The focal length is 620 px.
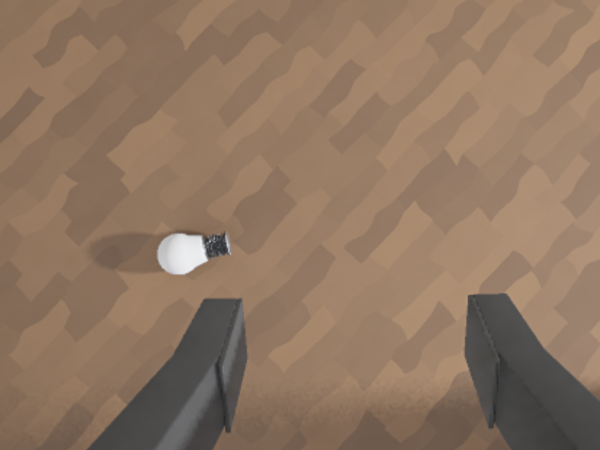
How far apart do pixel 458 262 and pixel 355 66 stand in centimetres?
11.2

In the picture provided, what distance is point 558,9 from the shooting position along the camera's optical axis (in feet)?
1.033

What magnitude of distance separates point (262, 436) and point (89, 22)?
22.2cm

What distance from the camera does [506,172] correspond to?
30.9cm

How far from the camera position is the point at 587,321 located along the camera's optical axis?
11.89 inches

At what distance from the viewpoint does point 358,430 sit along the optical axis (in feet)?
0.984

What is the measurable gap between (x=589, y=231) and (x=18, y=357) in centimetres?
28.7

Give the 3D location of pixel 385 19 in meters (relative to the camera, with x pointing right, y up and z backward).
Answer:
(0.044, 0.105, -0.316)

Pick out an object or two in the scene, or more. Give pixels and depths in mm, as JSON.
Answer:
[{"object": "bulb", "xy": [191, 251], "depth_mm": 291}]

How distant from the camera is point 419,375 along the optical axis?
302 mm

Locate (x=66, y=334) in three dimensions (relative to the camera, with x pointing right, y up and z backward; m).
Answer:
(-0.112, -0.053, -0.307)

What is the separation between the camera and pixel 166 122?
1.030ft

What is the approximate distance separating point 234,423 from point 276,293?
2.56 inches

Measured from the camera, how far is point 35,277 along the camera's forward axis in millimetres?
309

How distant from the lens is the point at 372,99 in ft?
1.027
